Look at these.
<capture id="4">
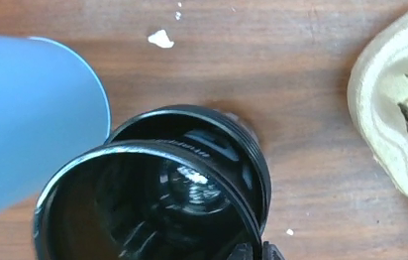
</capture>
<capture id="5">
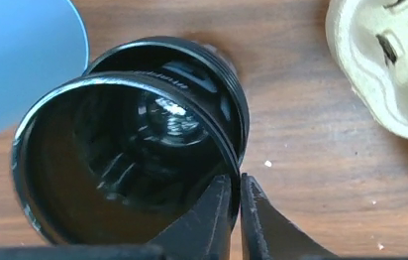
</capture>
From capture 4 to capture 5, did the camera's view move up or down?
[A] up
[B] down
B
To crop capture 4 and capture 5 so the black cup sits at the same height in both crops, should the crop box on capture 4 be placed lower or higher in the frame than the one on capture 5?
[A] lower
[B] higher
A
